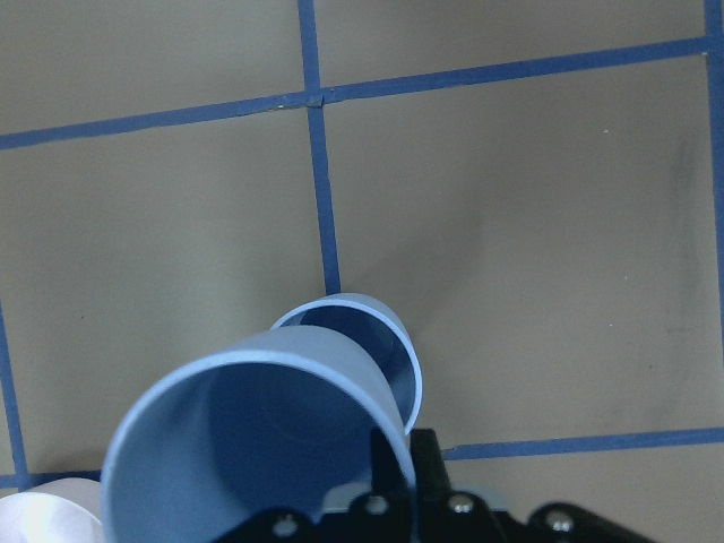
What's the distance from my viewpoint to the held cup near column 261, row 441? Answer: 221 mm
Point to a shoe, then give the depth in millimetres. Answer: can't see any shoe
